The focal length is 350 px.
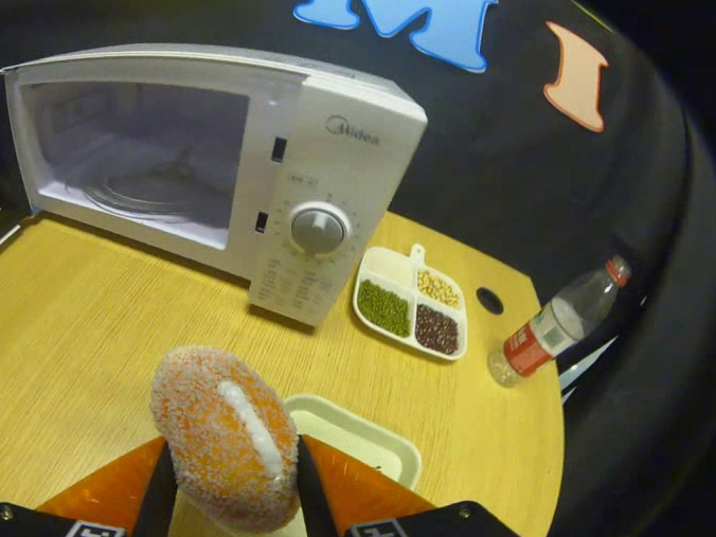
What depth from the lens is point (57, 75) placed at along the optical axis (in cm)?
16.8

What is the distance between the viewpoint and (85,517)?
1.73 inches

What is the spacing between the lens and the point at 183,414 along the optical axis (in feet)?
0.34

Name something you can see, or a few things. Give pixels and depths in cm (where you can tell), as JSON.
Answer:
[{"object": "pale tray", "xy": [363, 439], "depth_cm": 27.7}, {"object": "plastic bottle", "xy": [560, 320]}, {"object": "round orange sugar-coated bun", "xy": [215, 410], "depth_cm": 10.7}]

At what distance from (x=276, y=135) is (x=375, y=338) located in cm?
26.4

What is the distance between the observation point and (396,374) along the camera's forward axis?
353 mm

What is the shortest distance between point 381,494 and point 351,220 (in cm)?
20.8

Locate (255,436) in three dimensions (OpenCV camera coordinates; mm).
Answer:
(-33, 70, 106)

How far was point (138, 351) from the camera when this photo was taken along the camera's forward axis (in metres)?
0.25

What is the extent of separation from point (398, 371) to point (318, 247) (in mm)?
188

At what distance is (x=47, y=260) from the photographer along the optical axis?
25.9 centimetres

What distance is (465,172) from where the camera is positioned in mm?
643

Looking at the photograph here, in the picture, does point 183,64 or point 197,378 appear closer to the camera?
point 197,378

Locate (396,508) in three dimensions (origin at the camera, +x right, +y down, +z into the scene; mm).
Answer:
(20, 79, 79)

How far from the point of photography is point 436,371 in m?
0.38

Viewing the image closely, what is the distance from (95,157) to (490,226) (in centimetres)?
74.7

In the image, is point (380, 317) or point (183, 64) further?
point (380, 317)

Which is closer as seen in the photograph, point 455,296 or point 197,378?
point 197,378
